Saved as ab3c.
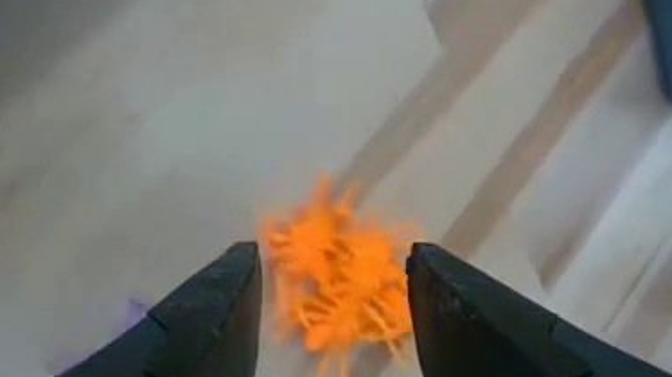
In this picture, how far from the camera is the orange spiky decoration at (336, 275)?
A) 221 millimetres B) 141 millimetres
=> B)
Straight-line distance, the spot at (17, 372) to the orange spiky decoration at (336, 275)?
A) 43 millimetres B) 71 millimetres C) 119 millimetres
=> B)
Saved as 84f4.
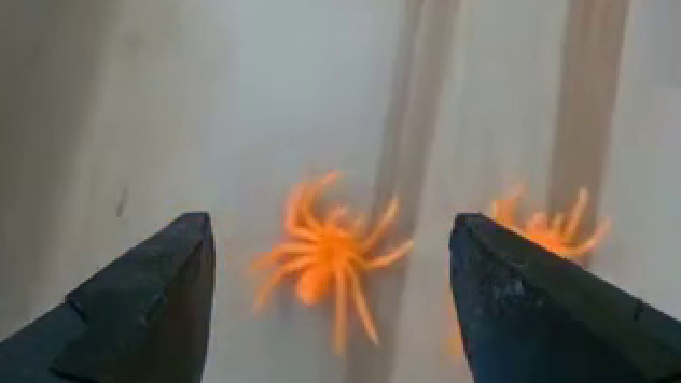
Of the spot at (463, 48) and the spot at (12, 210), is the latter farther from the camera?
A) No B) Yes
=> A)
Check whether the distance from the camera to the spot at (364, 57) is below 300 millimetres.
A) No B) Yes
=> B)
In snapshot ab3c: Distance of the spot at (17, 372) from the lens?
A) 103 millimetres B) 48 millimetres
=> A)
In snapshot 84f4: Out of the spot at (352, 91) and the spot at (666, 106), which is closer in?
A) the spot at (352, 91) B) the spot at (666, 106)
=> A)
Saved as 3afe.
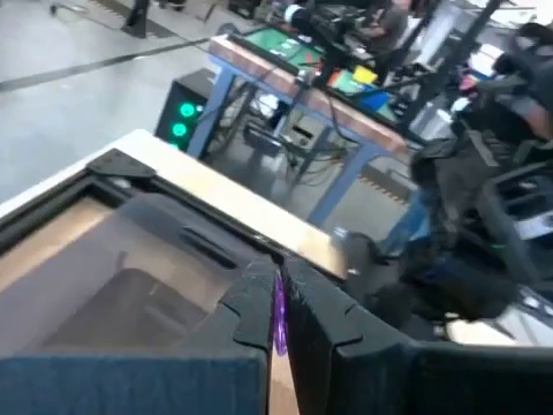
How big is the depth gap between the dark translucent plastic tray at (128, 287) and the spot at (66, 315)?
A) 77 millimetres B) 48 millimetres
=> B)
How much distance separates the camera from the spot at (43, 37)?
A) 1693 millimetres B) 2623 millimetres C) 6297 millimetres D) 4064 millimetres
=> B)
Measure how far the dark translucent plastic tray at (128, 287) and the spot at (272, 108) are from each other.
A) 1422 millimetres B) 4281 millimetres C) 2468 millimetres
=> C)
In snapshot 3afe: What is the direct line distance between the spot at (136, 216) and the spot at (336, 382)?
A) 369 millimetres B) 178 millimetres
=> A)
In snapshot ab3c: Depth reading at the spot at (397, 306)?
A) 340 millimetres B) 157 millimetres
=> B)
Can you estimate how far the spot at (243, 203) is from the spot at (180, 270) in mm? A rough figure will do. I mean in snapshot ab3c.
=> 19 millimetres
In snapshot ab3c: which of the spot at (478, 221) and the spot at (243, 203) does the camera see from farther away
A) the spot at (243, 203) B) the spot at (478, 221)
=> B)
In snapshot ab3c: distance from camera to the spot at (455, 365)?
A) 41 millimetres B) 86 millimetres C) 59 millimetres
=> B)
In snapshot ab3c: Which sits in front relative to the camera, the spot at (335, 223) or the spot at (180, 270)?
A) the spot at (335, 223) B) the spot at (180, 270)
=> B)
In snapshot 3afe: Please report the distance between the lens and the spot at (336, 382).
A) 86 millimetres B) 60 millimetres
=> B)
